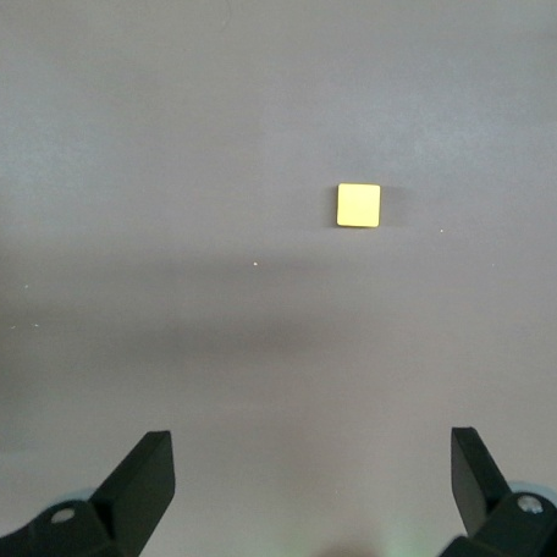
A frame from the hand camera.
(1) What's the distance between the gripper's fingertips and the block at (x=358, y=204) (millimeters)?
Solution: Roughly 422 mm.
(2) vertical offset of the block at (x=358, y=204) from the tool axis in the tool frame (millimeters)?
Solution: Up 85 mm.
